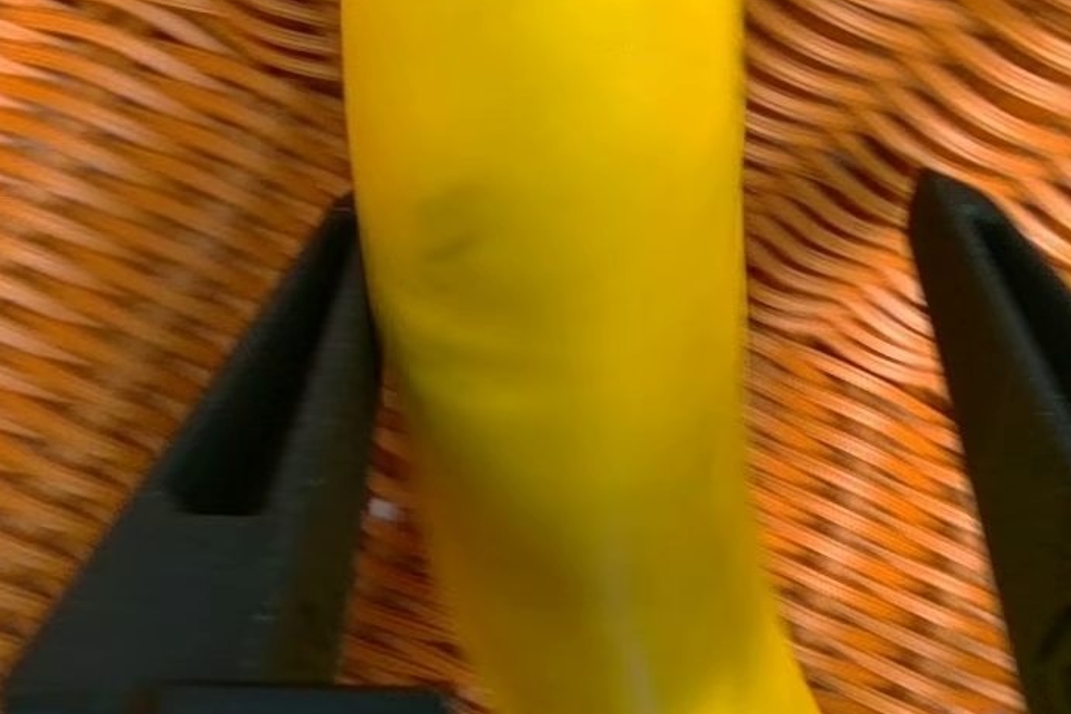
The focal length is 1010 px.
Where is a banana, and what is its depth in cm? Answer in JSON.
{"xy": [543, 151], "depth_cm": 8.9}
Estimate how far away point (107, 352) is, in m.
0.154
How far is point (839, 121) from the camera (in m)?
0.136
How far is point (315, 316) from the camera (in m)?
0.108
